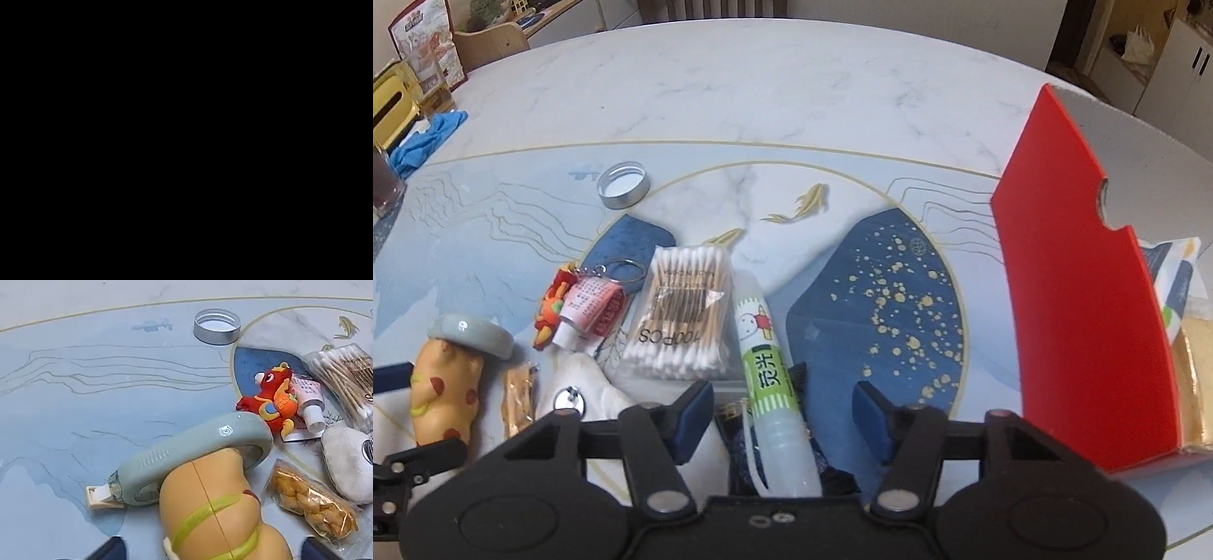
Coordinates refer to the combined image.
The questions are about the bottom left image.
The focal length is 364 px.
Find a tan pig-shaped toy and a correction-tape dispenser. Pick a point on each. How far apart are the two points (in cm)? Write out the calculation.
Tan pig-shaped toy: at (225, 536), depth ≈ 14.1 cm
Correction-tape dispenser: at (169, 463), depth ≈ 16.5 cm
Gap in the image plane ≈ 3.7 cm
Depth gap = 16.5 - 14.1 = 2.4 cm
Distance = √(gap in the image plane² + depth gap²) = √(3.7² + 2.4²) = 4.4 cm
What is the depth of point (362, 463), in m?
0.195
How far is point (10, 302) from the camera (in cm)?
32.6
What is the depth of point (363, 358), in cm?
26.4
